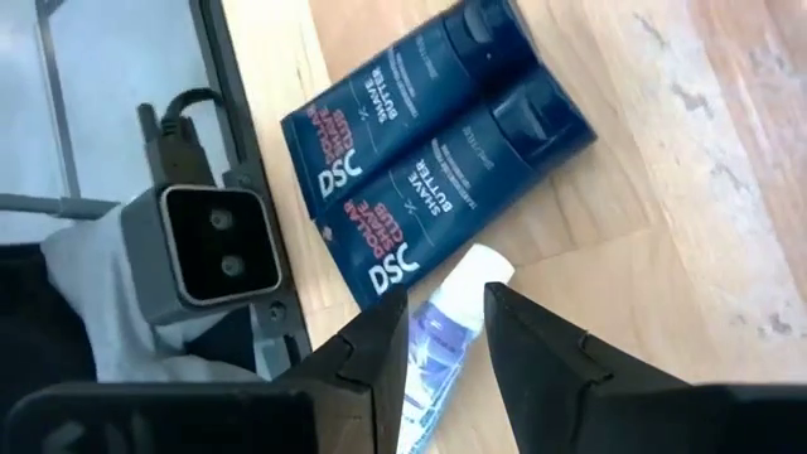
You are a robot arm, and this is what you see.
**Question:** Give the position of the navy packet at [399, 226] in the camera frame (x forward, y left, z up), in inches.
**Answer:** (5.4, 0.1, 0.0)

